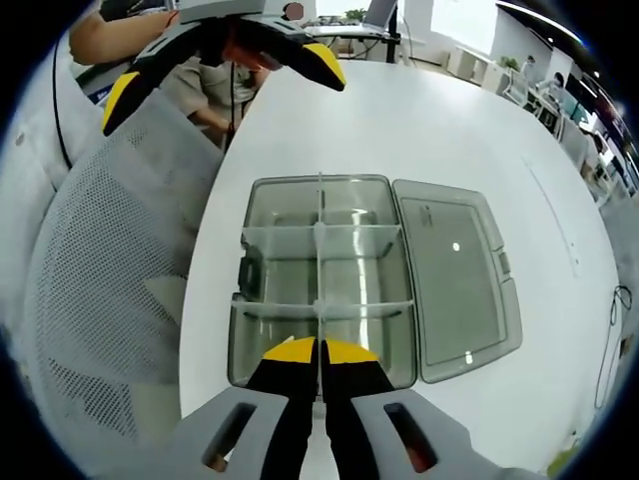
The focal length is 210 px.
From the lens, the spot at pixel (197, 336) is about 6.1 inches away.
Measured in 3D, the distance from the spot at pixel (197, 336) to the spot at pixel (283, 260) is 4.3 inches.
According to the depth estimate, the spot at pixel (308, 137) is 10.6 inches from the camera.
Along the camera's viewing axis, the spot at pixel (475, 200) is 6.8 inches out.
